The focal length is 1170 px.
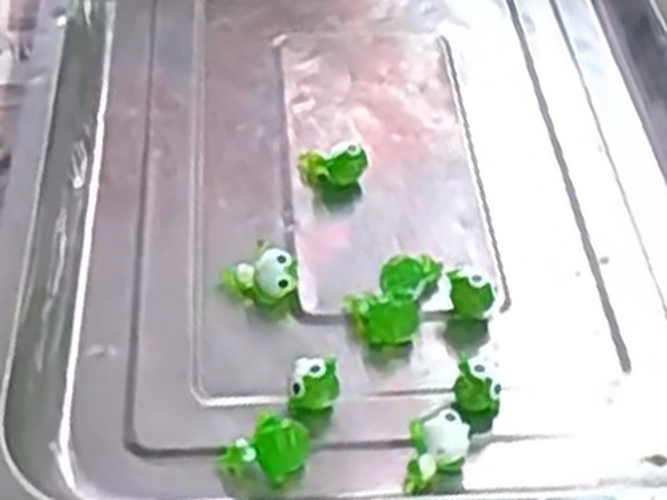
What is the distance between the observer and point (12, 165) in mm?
424

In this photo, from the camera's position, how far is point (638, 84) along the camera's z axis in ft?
1.559

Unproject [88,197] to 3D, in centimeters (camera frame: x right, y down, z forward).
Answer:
(-8.6, -1.8, 41.5)

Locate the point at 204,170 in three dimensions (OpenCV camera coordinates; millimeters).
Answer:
(-49, -30, 447)

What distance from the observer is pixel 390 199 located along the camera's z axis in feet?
1.423

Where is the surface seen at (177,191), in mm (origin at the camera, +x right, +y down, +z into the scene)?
(-57, -21, 426)

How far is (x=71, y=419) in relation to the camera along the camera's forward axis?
353 mm

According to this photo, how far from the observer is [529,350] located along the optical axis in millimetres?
381

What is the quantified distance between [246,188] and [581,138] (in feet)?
0.441

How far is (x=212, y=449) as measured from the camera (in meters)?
0.348

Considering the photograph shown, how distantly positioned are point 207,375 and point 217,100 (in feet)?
0.476

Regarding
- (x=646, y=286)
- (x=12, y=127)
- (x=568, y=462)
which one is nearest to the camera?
(x=568, y=462)

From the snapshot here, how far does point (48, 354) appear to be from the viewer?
14.42 inches

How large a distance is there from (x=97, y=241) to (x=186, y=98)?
8.7cm

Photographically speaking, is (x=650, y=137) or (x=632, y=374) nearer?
(x=632, y=374)

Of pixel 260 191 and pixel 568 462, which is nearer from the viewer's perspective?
pixel 568 462

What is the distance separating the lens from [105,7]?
19.24 inches

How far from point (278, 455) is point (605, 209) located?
6.45 inches

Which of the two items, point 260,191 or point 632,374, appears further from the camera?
point 260,191

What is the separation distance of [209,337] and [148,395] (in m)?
0.029

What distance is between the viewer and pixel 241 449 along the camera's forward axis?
341 mm

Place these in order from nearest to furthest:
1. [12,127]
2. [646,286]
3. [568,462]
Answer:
[568,462], [646,286], [12,127]

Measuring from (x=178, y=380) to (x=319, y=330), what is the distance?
5.1 cm
